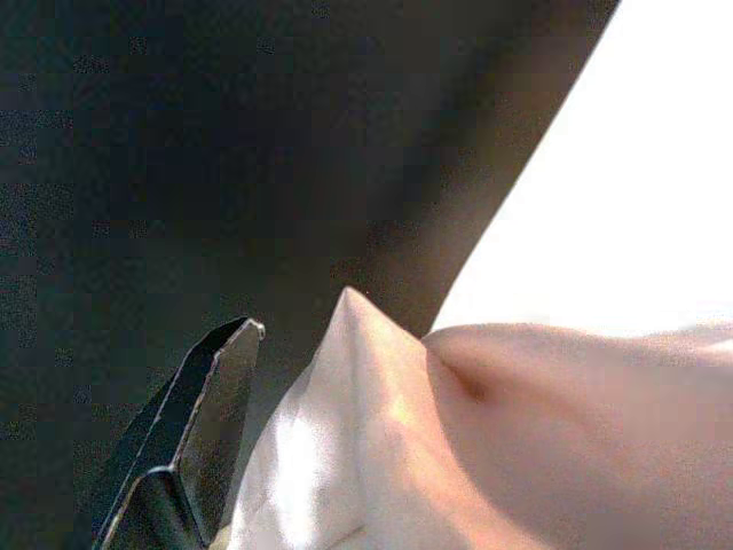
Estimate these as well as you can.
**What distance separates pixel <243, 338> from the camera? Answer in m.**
0.099 m.

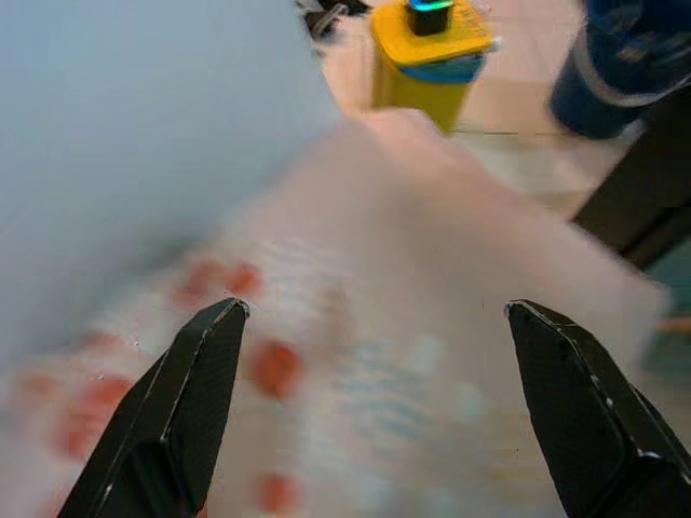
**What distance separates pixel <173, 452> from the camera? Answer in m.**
0.070 m.

